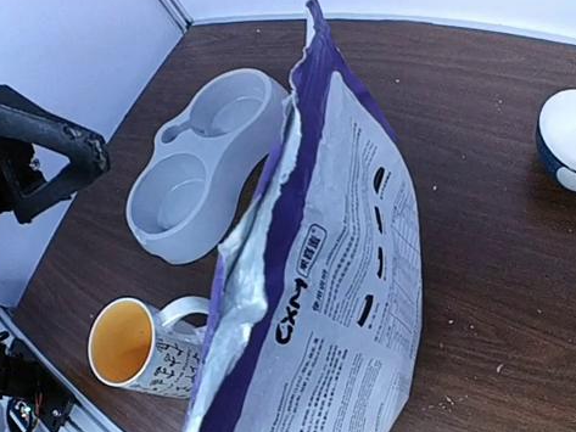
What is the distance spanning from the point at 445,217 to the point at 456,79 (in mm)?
208

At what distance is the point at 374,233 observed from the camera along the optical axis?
9.01 inches

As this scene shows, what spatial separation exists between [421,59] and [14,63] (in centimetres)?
66.4

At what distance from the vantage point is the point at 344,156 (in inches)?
8.19

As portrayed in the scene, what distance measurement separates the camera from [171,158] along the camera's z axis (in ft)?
1.83

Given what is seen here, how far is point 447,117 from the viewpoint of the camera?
0.48m

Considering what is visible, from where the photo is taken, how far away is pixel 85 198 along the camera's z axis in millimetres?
672

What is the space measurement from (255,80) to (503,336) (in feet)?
1.51

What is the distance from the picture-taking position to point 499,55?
1.636ft

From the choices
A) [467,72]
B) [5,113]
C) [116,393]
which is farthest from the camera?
[467,72]

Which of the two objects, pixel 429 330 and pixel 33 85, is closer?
pixel 429 330

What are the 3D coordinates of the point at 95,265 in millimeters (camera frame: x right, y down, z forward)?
(-295, 75, 584)

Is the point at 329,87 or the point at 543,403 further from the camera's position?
the point at 543,403

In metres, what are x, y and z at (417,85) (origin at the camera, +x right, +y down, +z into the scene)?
(0.175, -0.176, 0.522)

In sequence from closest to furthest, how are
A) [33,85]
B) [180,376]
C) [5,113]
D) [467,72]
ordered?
[5,113]
[180,376]
[467,72]
[33,85]

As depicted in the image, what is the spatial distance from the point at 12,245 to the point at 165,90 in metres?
0.40

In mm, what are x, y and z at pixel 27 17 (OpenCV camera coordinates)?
(-449, -358, 567)

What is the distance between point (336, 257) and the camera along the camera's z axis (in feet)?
0.64

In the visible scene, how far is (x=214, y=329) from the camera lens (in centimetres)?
12.4

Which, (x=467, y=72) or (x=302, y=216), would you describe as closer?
(x=302, y=216)

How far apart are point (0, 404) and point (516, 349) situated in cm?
75.1

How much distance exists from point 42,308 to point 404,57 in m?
0.69

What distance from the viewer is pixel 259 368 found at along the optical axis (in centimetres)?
15.4
